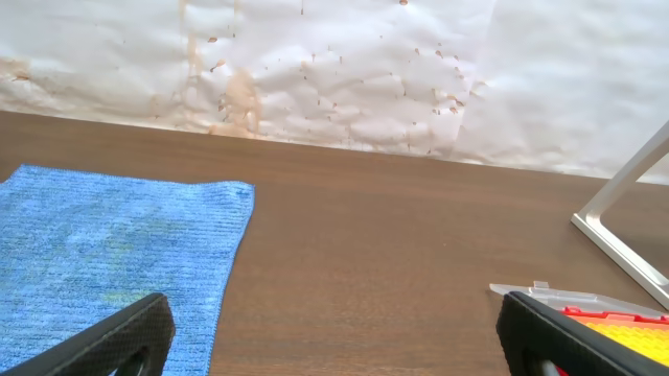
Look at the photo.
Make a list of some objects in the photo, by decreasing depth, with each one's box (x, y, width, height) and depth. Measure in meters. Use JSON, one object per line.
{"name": "white metal stand", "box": [572, 121, 97, 188], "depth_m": 0.479}
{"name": "blue cloth", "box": [0, 166, 254, 209], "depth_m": 0.327}

